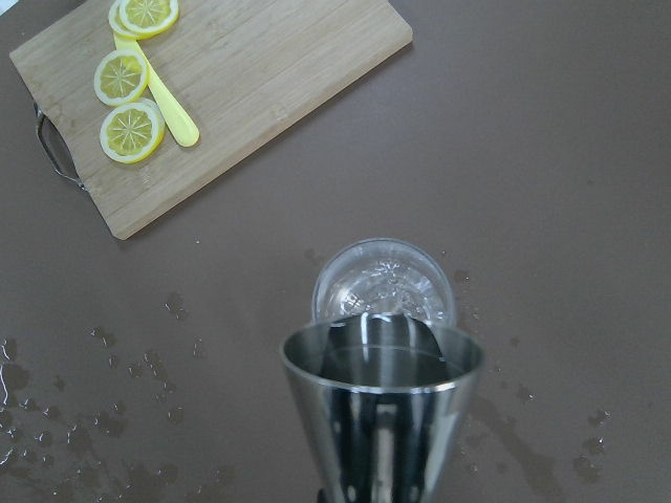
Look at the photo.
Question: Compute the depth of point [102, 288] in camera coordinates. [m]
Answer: 0.444 meters from the camera.

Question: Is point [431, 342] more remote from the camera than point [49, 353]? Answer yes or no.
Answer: No

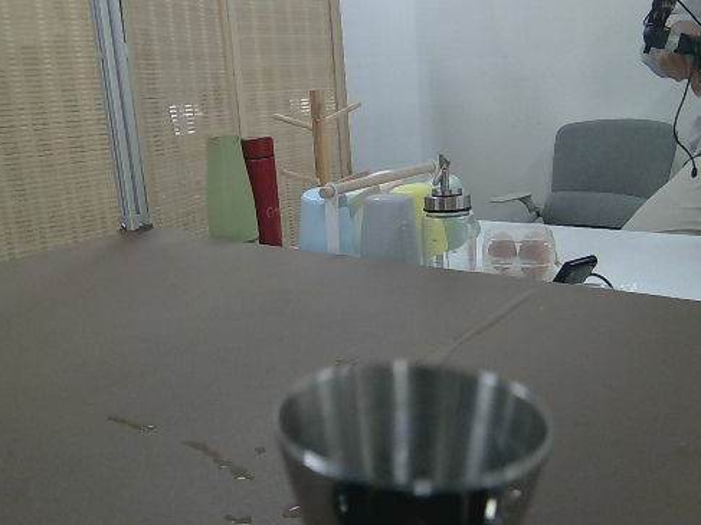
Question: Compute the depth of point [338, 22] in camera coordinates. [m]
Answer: 1.998 meters from the camera.

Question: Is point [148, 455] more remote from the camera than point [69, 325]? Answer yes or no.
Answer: No

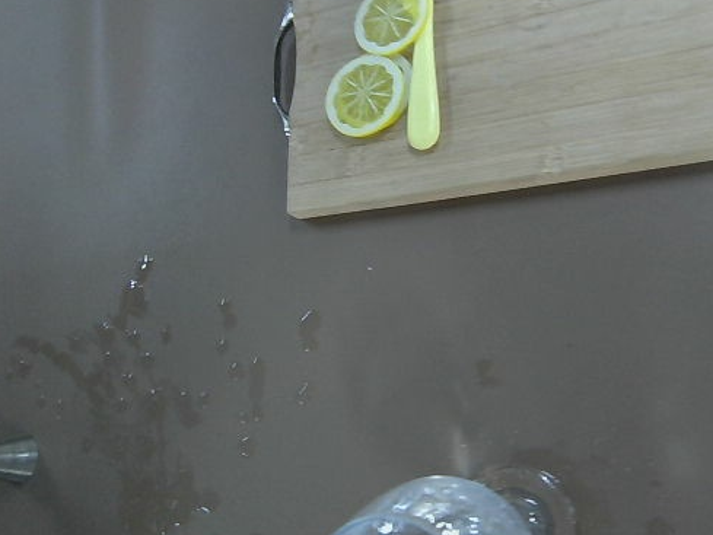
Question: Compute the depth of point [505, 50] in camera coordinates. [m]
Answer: 0.432 meters from the camera.

